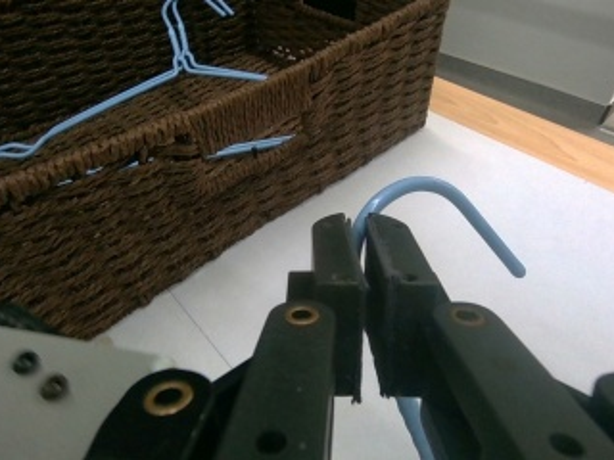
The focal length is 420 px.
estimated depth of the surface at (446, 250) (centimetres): 29
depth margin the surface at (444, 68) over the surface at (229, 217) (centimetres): 144
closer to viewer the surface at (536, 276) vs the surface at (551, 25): surface at (536, 276)
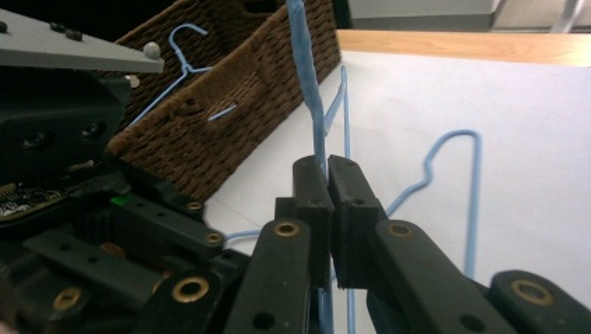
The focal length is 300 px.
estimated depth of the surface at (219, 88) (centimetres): 29
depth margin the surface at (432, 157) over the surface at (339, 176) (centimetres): 19
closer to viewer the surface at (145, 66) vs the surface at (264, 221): surface at (145, 66)
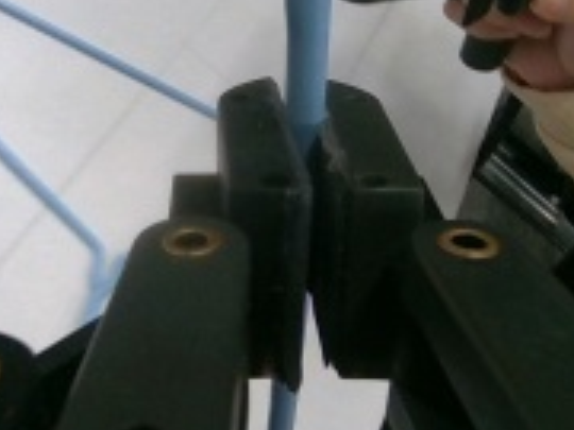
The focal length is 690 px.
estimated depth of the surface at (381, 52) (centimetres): 47
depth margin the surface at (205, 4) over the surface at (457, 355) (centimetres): 34
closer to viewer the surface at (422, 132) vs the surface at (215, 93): surface at (215, 93)
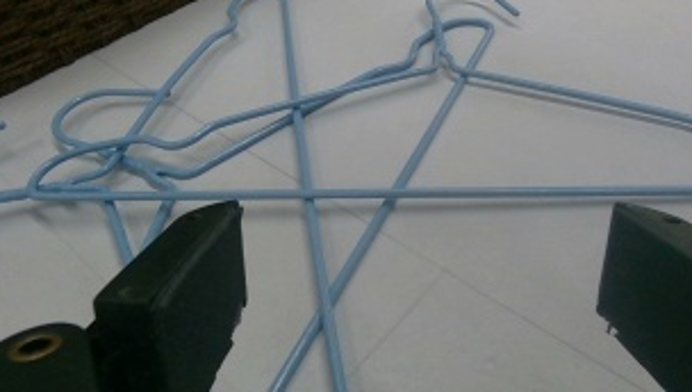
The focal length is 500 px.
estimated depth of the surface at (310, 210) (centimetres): 23
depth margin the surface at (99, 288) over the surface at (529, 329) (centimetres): 3
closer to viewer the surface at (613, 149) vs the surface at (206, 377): surface at (206, 377)
